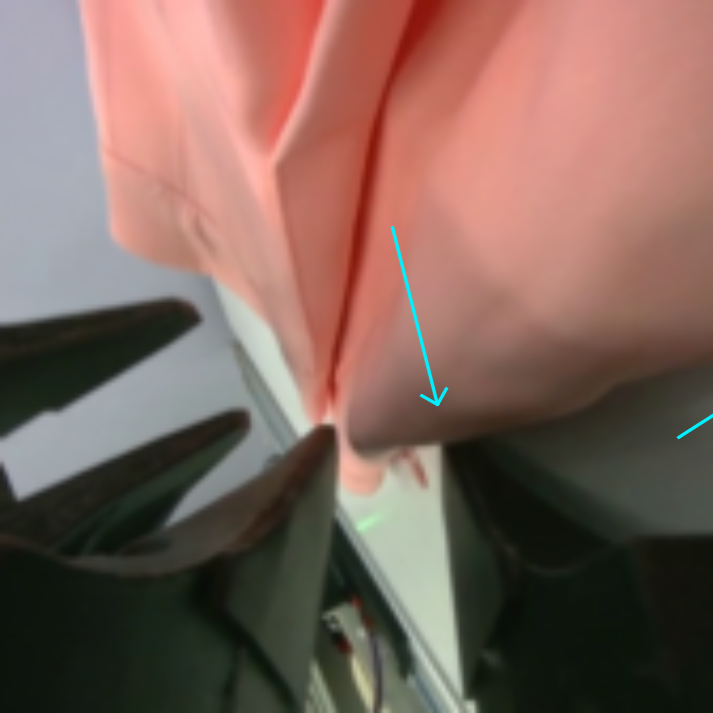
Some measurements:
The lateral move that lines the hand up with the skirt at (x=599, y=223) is 0.9 inches to the right.
